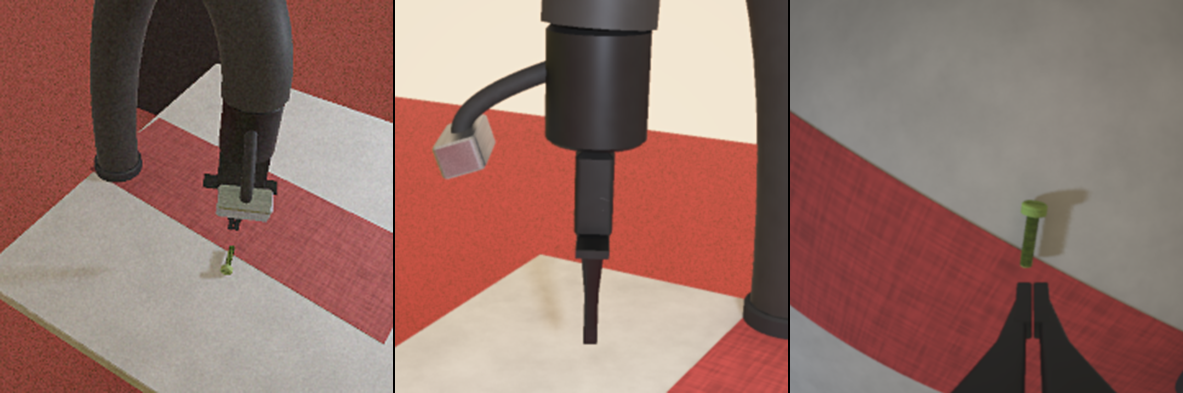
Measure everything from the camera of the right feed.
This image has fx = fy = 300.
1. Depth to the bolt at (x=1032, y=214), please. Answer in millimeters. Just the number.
209
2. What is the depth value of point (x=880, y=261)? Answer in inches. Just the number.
10
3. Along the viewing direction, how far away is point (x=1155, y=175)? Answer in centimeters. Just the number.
21
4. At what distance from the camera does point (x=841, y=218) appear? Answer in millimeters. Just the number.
252
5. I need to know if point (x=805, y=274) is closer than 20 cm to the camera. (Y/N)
N
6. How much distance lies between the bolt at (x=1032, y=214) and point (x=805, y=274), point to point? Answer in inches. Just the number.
10
